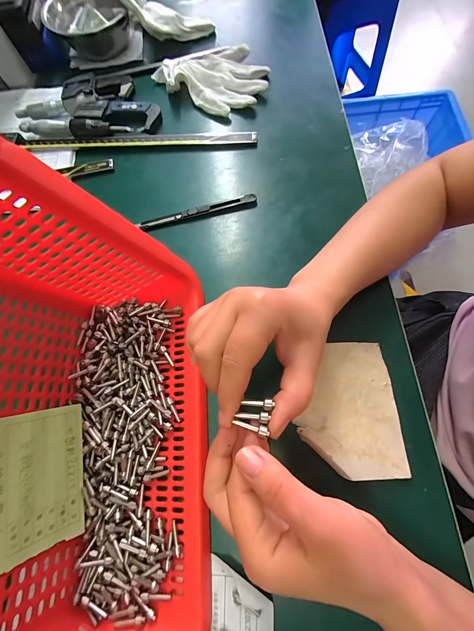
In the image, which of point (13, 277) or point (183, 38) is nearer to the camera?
point (13, 277)

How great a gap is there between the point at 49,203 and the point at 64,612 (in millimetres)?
285

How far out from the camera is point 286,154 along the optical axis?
338 mm

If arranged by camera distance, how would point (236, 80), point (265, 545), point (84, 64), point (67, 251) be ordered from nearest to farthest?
point (265, 545) < point (67, 251) < point (236, 80) < point (84, 64)

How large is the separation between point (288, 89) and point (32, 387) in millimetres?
454

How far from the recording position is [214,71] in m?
0.37

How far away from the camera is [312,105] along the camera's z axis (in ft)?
1.16

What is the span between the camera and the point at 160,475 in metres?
0.23

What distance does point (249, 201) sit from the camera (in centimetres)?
31.4

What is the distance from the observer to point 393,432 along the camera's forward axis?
230 millimetres

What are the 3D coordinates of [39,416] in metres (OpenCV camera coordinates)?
(-0.150, 0.077, 0.210)

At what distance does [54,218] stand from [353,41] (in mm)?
1396

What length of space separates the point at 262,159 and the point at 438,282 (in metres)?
0.32

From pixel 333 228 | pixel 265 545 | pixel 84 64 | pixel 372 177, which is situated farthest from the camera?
pixel 372 177

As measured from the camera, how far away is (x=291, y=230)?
305mm

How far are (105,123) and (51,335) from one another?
0.29m

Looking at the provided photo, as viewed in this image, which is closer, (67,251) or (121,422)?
(67,251)

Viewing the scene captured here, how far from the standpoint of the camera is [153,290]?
0.27m

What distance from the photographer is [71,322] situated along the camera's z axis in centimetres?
24.8

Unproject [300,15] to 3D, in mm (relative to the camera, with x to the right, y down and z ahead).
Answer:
(92, -439, 403)

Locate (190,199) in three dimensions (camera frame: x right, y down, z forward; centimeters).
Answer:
(-5.5, -13.7, 32.7)

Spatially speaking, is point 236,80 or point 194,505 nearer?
point 194,505

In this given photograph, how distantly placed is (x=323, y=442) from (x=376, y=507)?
6.1cm
